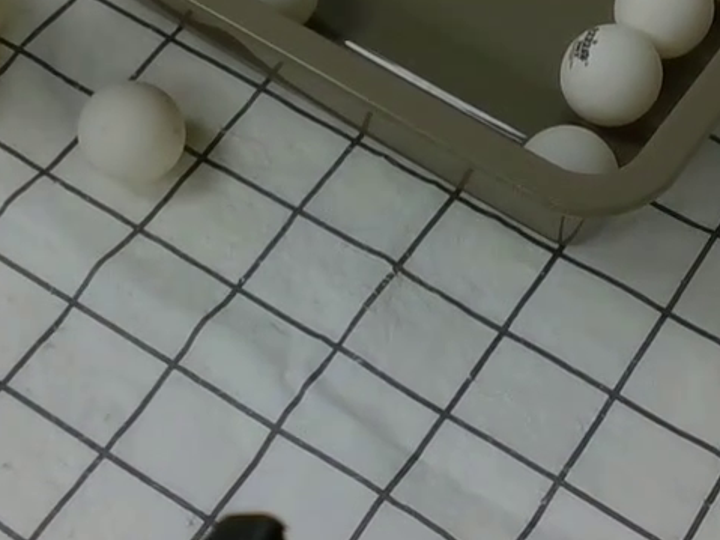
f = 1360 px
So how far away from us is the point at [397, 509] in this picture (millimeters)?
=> 483 mm
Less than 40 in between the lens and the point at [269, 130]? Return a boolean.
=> true
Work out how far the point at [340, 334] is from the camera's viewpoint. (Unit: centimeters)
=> 51.9 cm
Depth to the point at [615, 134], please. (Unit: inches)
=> 21.3 in
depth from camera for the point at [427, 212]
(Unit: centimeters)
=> 54.1 cm
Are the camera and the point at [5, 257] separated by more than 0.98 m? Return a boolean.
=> false
